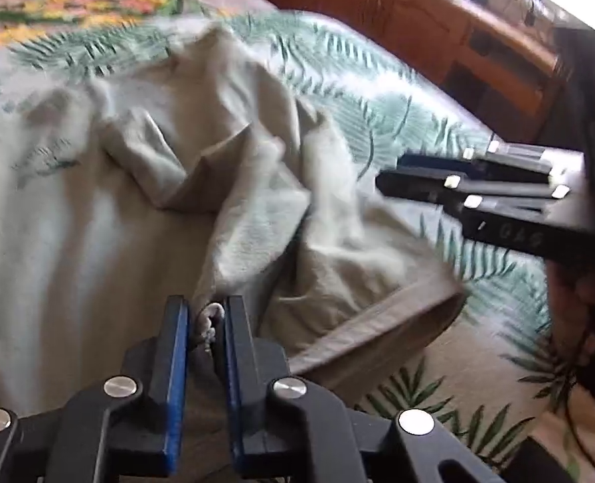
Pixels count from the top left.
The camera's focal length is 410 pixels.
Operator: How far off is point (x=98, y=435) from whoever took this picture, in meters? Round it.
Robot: That's 0.06 meters.
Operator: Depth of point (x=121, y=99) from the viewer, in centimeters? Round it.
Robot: 26 centimeters.
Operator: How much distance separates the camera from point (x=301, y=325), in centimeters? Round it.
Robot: Looks like 14 centimeters.
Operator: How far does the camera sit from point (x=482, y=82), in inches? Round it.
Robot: The camera is 48 inches from point (x=482, y=82).
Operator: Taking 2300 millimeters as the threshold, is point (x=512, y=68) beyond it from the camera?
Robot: no
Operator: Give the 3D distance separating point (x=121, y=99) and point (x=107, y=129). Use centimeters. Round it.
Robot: It's about 5 centimeters.
